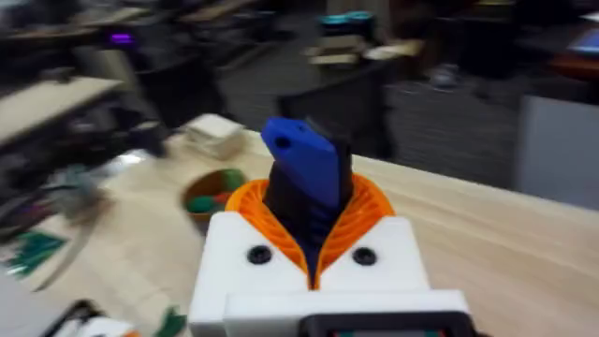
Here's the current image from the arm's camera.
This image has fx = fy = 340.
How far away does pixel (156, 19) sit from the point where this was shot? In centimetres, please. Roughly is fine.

322 cm.

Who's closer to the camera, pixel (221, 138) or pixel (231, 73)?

Pixel (221, 138).

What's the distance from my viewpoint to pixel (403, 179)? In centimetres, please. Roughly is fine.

76 cm.

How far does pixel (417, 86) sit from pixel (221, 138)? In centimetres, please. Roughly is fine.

267 cm.

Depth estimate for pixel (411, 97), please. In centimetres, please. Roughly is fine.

304 cm.

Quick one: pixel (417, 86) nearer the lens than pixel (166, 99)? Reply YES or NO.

NO.

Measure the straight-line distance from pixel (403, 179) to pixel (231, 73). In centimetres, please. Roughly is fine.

388 cm.

